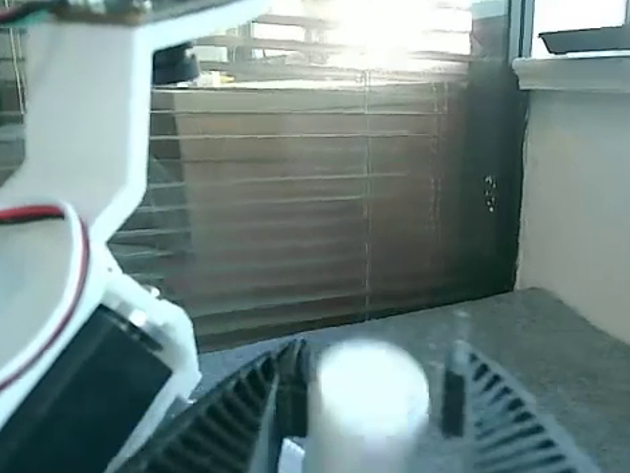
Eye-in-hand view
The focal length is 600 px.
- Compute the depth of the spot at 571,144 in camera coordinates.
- Around 0.613 m.
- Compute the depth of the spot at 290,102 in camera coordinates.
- Around 0.630 m.
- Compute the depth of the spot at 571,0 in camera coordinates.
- Around 0.662 m.
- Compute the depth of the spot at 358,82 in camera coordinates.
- Around 0.644 m.
